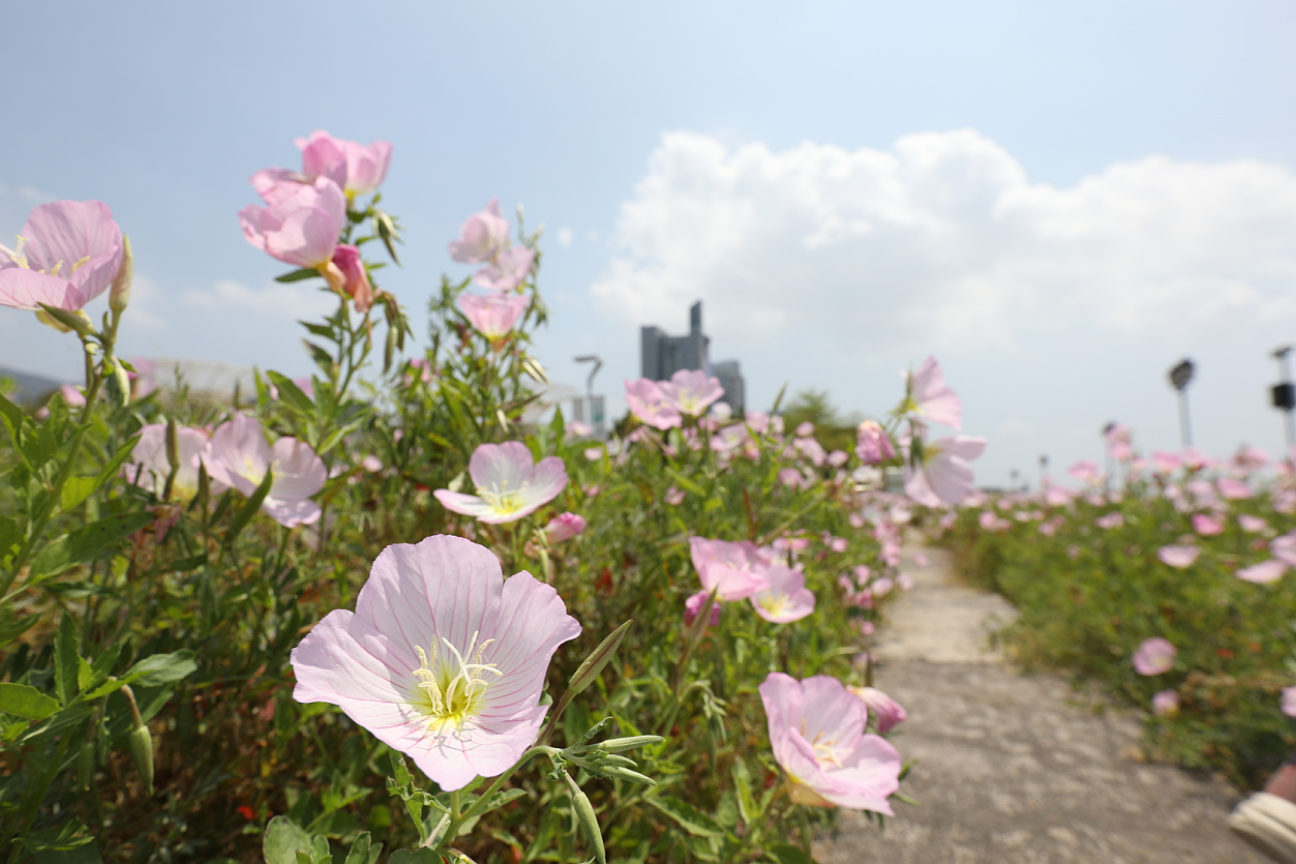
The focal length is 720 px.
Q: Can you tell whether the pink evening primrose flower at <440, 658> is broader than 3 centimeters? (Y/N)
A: Y.
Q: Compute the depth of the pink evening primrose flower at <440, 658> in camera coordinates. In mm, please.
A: 153 millimeters.
